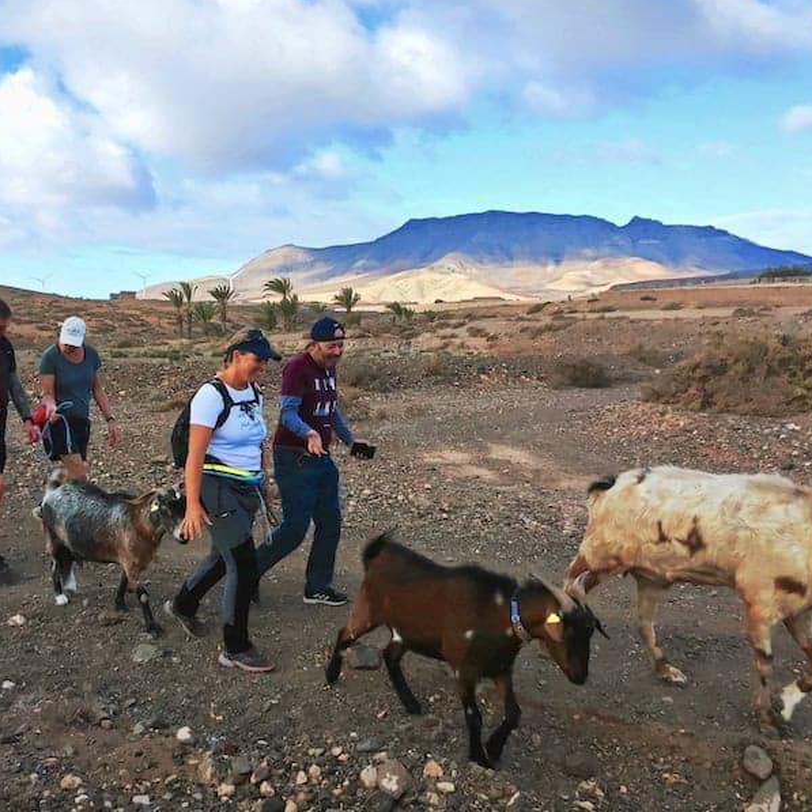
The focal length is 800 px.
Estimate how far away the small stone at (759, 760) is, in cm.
430.5
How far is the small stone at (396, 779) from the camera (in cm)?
404.7
